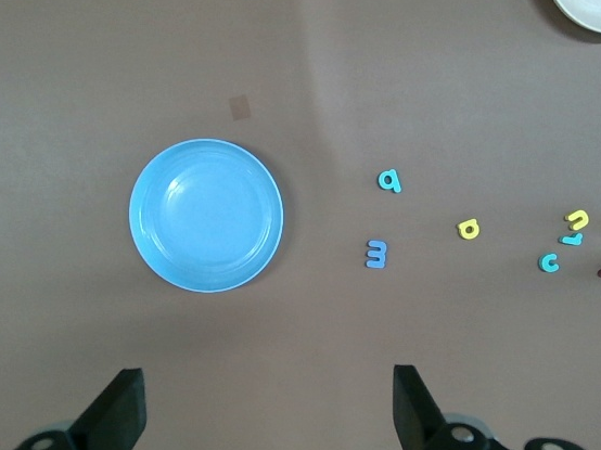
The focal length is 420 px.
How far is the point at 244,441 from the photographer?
1.964 feet

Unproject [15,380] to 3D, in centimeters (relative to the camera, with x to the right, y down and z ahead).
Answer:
(-40.1, 21.8, 58.7)

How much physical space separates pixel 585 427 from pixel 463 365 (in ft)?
0.646

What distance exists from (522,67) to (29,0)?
0.643 m

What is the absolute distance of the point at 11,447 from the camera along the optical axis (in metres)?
0.599

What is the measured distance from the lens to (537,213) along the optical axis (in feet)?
1.840

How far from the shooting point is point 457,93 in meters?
0.544

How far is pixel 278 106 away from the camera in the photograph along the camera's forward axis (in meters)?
0.545

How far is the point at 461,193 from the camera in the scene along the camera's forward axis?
1.831 ft

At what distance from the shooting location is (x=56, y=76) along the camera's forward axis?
54.0 cm

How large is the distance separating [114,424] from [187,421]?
0.527 metres

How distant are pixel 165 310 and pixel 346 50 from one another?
423 millimetres

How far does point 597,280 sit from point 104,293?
0.672 m

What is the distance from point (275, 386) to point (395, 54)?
1.559ft

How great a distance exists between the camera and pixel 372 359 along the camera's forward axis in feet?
1.916

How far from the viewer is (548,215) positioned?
561 mm

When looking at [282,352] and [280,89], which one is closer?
[280,89]

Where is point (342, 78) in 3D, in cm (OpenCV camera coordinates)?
(5.4, -19.0, 54.1)

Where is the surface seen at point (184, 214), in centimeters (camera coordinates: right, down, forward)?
(-15.3, -1.5, 55.6)
